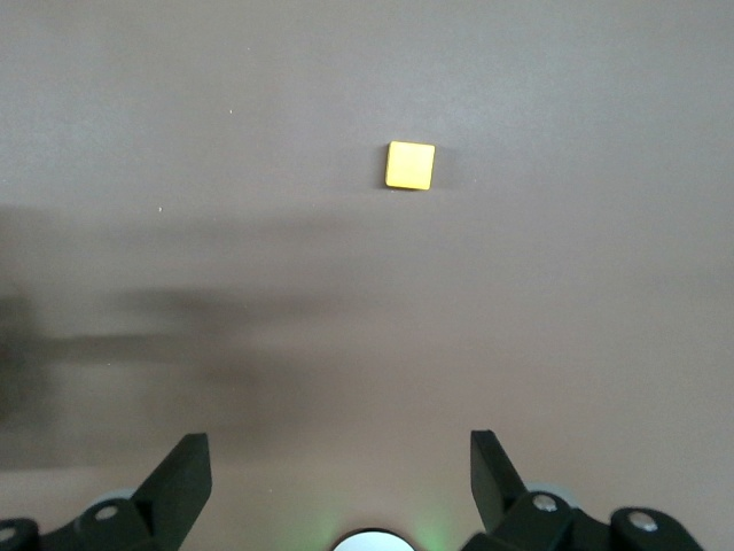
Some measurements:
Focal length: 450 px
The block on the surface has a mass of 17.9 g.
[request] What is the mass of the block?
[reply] 17.9 g
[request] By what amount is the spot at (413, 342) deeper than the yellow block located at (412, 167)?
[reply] Roughly 94 millimetres
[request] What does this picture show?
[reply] A small yellow block sits on a plain grey surface, with the black fingers of a gripper reaching in from the bottom of the view.
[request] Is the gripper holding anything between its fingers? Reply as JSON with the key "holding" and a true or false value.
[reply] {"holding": false}
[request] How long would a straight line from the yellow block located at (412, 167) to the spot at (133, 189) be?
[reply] Roughly 355 millimetres
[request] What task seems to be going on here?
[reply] The gripper seems to be getting ready to pick up a small block.
